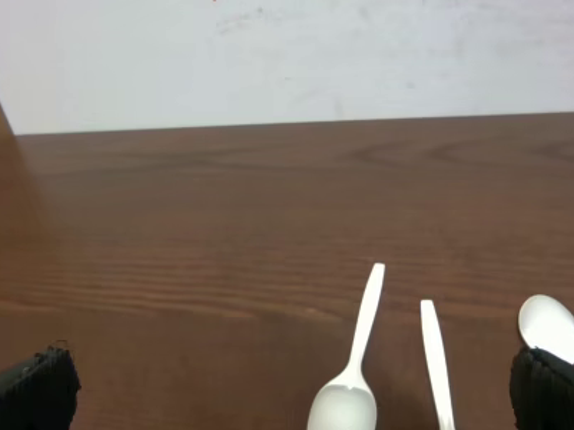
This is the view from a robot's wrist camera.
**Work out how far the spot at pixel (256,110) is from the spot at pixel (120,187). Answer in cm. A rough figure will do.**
21 cm

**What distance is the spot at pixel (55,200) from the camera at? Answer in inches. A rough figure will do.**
21 in

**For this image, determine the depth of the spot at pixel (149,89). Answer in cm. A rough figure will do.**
63 cm

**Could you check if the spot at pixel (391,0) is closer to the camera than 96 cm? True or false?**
true

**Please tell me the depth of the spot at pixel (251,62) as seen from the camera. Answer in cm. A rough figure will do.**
59 cm

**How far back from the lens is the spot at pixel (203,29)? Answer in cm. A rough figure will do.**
57 cm

